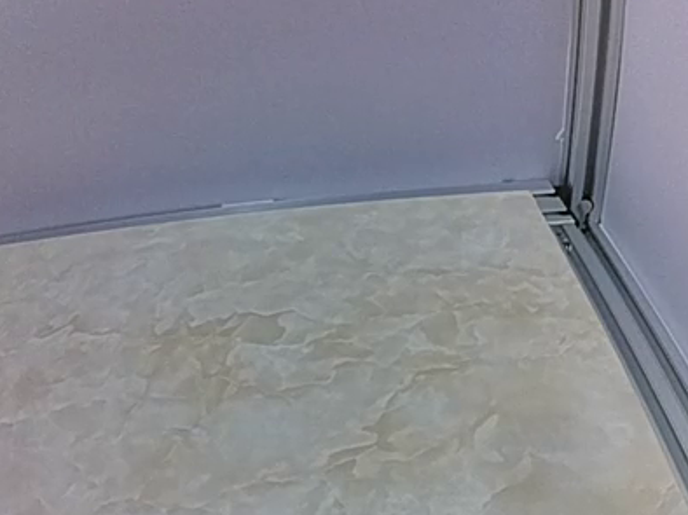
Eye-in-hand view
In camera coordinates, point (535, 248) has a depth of 36.7 centimetres.
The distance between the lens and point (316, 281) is 35.7 centimetres.
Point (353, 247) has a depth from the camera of 38.6 centimetres.
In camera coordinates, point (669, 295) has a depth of 33.2 centimetres.
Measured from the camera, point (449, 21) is 40.4 centimetres away.
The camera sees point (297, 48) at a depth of 41.5 centimetres.
